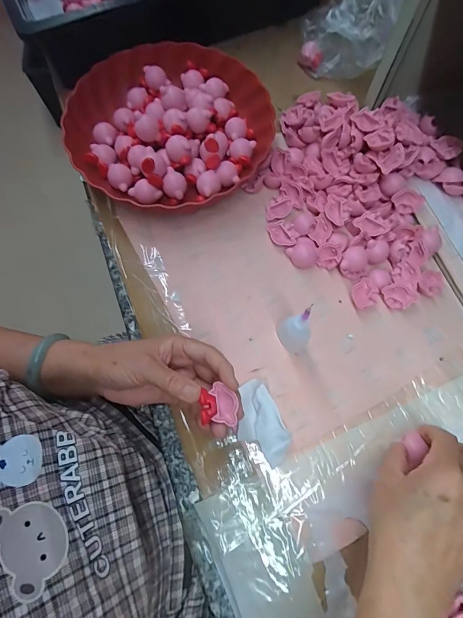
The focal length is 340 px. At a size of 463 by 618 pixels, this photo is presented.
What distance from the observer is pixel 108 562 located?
0.760 ft

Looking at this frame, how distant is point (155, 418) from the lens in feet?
1.162

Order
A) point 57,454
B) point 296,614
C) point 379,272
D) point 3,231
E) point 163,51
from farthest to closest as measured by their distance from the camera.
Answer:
point 3,231, point 163,51, point 379,272, point 296,614, point 57,454

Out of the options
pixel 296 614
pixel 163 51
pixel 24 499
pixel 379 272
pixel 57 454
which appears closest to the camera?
pixel 24 499

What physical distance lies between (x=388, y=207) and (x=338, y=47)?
0.889 ft

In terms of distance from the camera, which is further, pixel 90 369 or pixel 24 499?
pixel 90 369

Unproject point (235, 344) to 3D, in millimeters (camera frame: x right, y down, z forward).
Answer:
(5, 39, 375)

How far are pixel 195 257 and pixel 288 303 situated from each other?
123mm

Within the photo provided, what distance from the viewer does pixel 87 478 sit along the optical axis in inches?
9.83

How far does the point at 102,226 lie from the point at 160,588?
38.3 centimetres

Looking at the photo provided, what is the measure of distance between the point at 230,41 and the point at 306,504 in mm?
670

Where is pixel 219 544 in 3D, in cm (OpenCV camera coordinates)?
(-1.1, 21.6, 31.4)

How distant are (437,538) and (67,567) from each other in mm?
244

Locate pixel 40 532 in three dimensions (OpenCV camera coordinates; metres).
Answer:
(-0.119, 0.139, 0.212)

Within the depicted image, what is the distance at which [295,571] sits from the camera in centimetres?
30.8

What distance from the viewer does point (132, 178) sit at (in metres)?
0.424

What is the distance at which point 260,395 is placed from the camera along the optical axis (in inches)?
13.18

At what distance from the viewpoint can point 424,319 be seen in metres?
0.385

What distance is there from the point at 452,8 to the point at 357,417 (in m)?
0.417

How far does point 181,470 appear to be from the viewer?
340 millimetres

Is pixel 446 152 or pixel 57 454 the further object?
pixel 446 152

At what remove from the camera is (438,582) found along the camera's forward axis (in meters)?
0.226

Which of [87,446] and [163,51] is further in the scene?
[163,51]
